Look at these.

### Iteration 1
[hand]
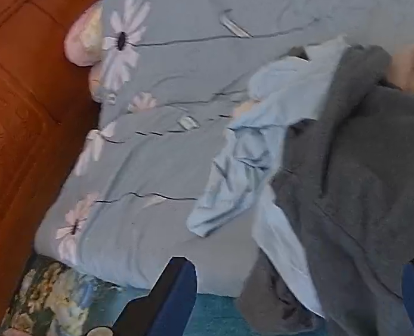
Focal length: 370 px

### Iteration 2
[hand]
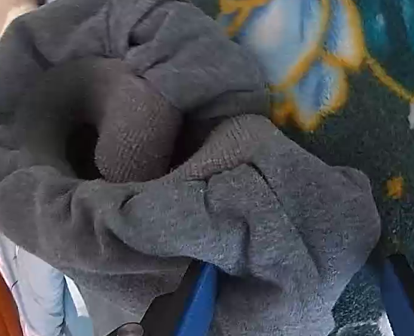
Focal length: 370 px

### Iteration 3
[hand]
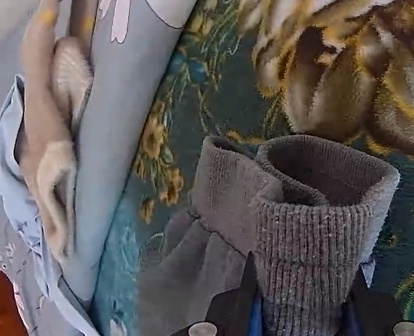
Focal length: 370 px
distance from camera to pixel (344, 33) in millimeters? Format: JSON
{"answer_mm": 162}
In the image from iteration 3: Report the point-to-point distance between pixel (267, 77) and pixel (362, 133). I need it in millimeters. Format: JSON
{"answer_mm": 76}
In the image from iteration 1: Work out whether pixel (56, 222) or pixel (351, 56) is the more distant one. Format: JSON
{"answer": "pixel (56, 222)"}
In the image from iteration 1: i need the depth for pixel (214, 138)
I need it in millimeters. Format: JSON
{"answer_mm": 625}
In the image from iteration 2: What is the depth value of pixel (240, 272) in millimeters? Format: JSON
{"answer_mm": 109}
